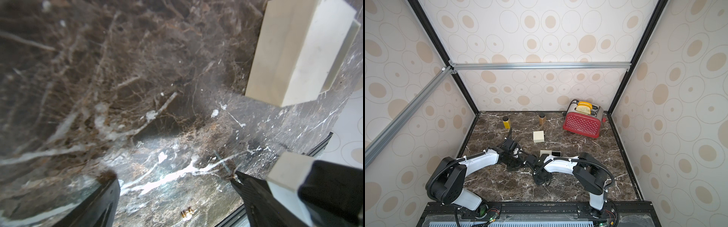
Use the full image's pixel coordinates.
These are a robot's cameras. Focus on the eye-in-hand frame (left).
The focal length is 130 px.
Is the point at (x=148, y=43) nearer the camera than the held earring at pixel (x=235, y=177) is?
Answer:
Yes.
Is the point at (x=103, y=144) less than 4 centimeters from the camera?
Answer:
No.
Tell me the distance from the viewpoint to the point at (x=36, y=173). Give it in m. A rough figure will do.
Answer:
0.07 meters.
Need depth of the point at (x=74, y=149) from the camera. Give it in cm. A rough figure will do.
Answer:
8 centimeters.
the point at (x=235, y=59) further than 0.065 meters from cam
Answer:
Yes.
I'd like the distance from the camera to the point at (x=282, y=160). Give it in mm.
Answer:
98 millimeters.
